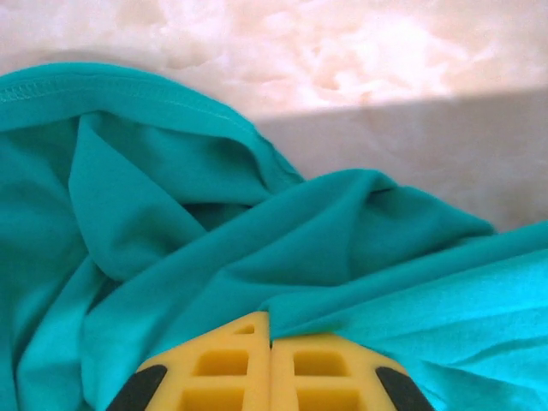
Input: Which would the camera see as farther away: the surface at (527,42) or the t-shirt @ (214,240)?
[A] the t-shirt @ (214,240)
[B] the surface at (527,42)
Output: B
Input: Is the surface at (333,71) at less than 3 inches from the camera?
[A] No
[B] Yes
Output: A
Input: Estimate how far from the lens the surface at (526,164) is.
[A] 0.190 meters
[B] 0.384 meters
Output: A
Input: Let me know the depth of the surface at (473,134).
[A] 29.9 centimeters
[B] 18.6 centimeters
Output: B
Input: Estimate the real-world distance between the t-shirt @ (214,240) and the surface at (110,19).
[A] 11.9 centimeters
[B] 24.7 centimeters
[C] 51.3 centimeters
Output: A
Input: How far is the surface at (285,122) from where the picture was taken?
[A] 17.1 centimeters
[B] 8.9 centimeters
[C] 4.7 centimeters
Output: A
